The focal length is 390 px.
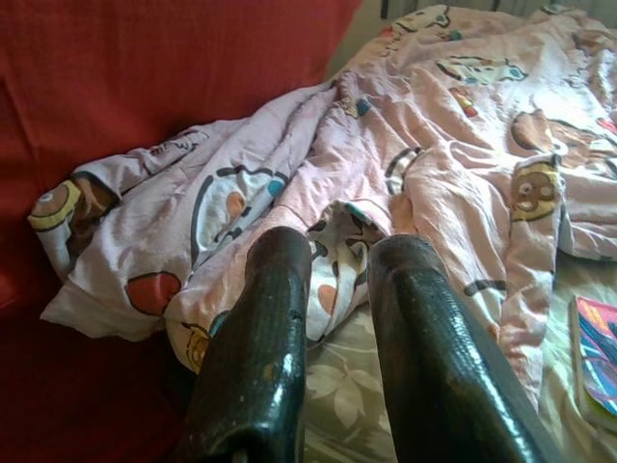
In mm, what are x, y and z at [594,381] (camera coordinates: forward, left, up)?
(364, -273, -142)

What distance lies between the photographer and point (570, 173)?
0.48 m

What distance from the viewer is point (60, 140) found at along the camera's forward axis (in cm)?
40.0

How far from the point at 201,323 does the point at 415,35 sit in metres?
0.99

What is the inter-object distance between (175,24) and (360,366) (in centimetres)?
42.1

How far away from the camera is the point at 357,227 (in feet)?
1.44

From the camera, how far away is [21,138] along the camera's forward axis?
360 mm

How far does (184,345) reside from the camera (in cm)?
44.6

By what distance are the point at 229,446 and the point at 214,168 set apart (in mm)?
470

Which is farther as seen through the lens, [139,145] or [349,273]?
[139,145]

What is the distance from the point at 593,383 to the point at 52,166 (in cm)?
58.6

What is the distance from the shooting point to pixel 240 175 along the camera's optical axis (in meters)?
0.51

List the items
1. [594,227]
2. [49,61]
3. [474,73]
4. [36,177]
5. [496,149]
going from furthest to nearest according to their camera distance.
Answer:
[474,73]
[496,149]
[594,227]
[36,177]
[49,61]

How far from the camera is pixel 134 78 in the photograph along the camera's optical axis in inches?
17.18

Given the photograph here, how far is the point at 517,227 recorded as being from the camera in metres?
0.42

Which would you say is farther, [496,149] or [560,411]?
[496,149]

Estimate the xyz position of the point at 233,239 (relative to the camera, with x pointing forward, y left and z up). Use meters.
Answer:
(0.498, 0.096, -0.010)

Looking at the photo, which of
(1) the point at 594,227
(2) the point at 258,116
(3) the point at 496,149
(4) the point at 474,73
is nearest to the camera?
(1) the point at 594,227

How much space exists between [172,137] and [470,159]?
1.388ft

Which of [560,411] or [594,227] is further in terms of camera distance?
[594,227]

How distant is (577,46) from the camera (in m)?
0.97

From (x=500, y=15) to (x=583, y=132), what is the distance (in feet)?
2.00

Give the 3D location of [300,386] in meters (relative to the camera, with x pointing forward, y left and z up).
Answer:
(0.064, 0.001, -0.025)
